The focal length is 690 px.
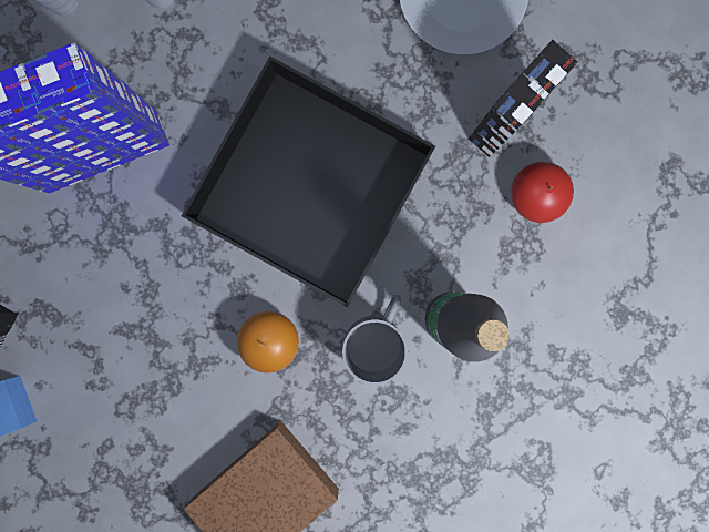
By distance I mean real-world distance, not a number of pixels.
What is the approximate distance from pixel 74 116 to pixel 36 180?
7.66 inches

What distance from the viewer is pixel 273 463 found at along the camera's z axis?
0.91m

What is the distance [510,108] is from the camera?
785 mm

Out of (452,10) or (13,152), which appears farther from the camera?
(452,10)

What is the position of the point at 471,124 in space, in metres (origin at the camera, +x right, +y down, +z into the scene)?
(0.163, -0.197, 0.968)

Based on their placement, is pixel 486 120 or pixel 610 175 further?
pixel 610 175

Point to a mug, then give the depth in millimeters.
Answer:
(376, 347), 958 millimeters

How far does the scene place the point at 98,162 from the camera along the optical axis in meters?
0.92

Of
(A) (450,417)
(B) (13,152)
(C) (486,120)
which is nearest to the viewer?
(B) (13,152)

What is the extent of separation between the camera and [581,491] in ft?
3.13

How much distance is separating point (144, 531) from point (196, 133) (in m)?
0.56

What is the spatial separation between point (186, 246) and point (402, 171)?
1.045 feet

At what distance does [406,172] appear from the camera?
964mm

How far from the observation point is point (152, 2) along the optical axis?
95.6cm

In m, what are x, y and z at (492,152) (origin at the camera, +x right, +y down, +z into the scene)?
(0.185, -0.153, 0.933)

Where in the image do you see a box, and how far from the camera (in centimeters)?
[522,98], 78.5 centimeters

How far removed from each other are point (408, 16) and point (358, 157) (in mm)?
204

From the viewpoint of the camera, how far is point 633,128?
0.96 m

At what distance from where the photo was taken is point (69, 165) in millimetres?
887
